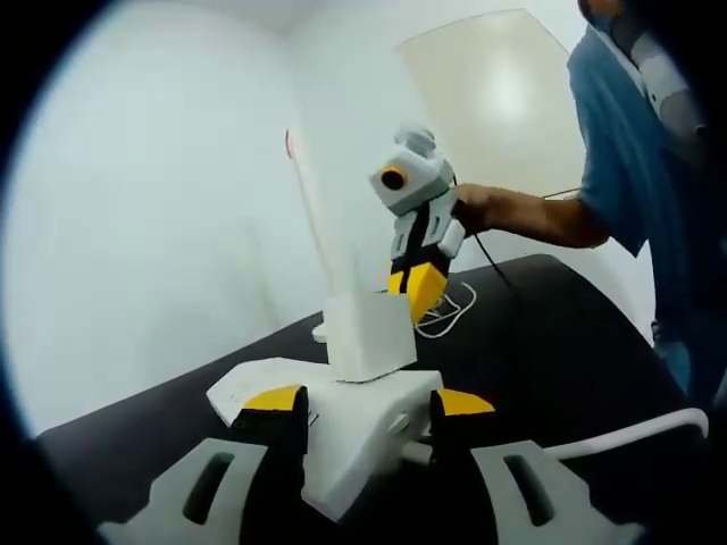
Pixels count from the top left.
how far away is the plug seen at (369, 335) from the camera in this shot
133 mm
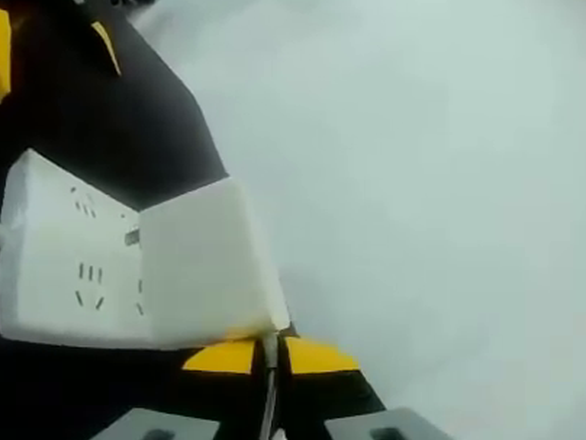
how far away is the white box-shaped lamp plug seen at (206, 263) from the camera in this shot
123 mm
